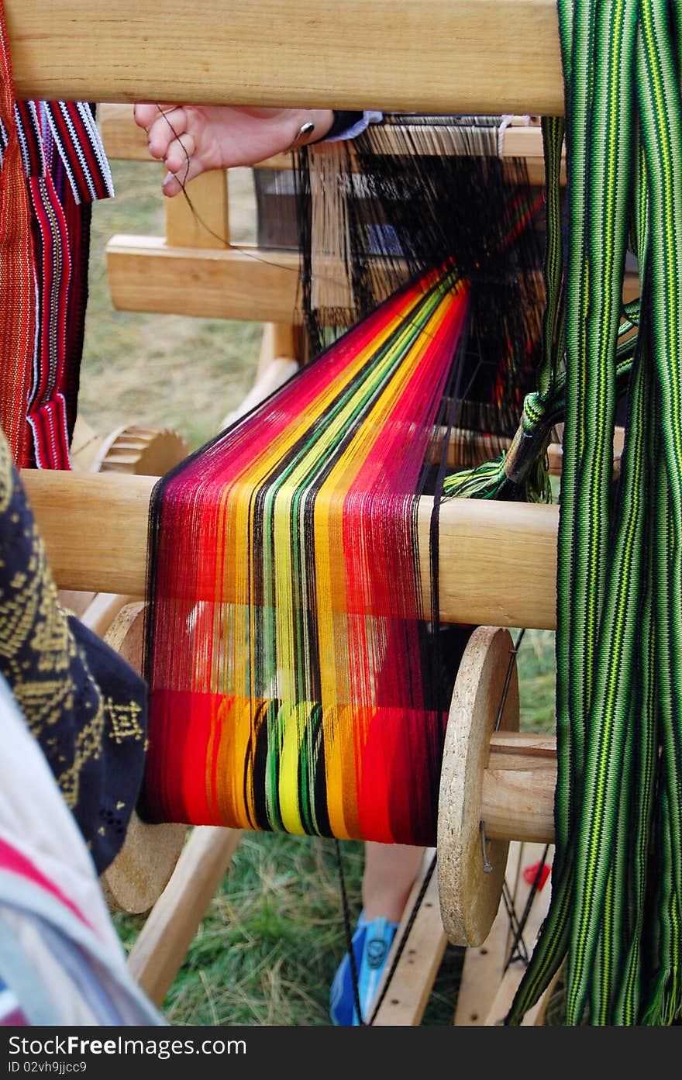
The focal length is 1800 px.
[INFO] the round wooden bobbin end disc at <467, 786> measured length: 0.24 m
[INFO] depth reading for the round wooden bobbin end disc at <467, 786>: 1.35 m
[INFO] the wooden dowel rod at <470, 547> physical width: 0.09 m
